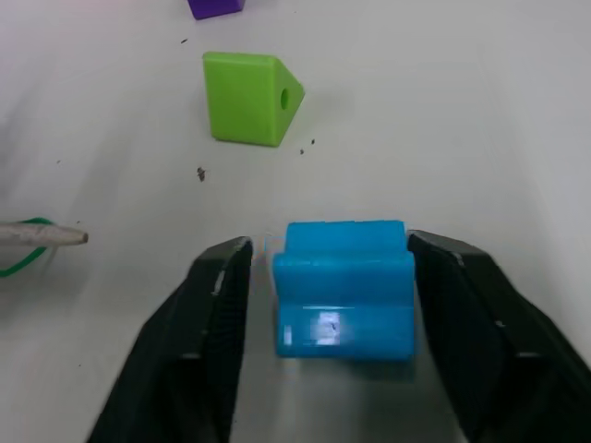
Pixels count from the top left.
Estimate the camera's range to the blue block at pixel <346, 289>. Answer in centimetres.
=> Roughly 8.3 cm.
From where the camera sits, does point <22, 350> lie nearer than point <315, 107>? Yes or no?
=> Yes.
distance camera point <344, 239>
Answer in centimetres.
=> The camera is 9.2 cm from point <344, 239>.
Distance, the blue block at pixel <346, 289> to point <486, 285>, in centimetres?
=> Somewhere around 2.9 cm.
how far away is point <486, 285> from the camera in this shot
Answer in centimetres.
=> 7.1 cm.
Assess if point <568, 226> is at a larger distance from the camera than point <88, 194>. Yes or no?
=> No.
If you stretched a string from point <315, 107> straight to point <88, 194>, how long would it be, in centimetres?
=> Just about 9.8 cm.
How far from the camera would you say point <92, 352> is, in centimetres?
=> I'd say 10.5 cm.
